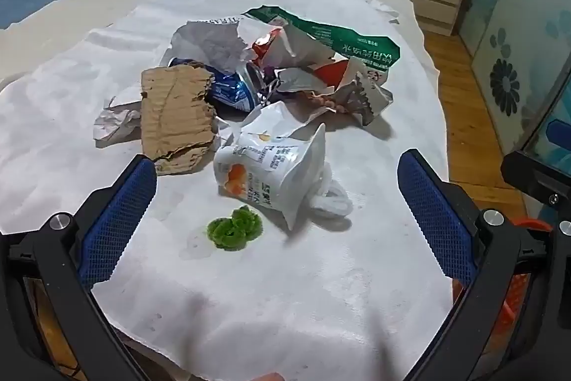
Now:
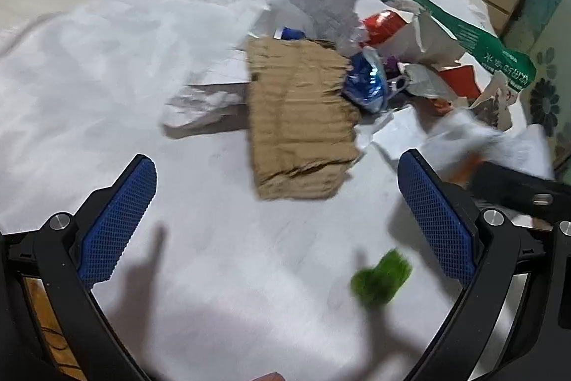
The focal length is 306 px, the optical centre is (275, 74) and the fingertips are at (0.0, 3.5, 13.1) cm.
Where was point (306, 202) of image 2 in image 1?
[179, 175]
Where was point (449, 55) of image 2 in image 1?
[320, 55]
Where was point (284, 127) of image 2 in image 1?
[163, 127]
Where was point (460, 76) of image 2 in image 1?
[332, 70]
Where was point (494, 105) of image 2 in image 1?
[358, 87]
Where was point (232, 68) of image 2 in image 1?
[131, 93]
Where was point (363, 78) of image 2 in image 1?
[231, 85]
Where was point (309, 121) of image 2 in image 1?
[180, 120]
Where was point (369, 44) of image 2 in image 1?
[255, 59]
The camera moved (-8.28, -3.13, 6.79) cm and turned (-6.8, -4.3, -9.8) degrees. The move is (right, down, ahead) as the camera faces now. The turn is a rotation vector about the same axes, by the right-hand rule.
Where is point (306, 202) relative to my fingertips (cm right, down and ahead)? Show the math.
In image 1: (179, 175)
Lens distortion: too large to triangulate
Depth by eye ~ 15.9 cm
Right of the camera ~ 1.7 cm
Down from the camera ~ 7.1 cm
From the fingertips = (right, down, depth) - fingertips = (1.7, 7.1, 15.9) - (0.0, 3.5, 13.1) = (1.7, 3.6, 2.8) cm
Between the fingers? no
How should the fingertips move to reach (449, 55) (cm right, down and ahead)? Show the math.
In image 1: (320, 55)
Lens distortion: too large to triangulate
Depth by eye ~ 24.2 cm
Right of the camera ~ 15.6 cm
Down from the camera ~ -1.7 cm
From the fingertips = (right, down, depth) - fingertips = (15.6, -1.7, 24.2) - (0.0, 3.5, 13.1) = (15.6, -5.2, 11.1) cm
Between the fingers? no
